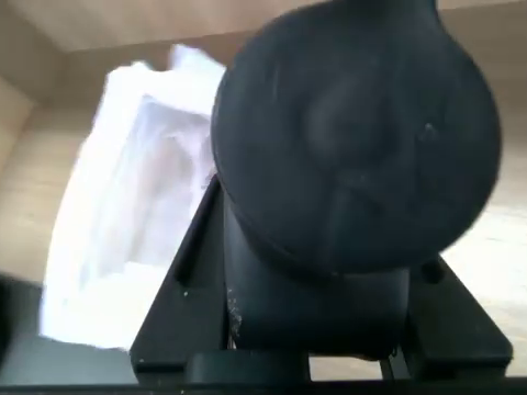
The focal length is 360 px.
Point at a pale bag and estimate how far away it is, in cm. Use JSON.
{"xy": [120, 219], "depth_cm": 49.0}
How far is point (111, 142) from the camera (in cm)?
43.7
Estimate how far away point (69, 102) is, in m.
0.688
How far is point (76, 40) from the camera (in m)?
0.711
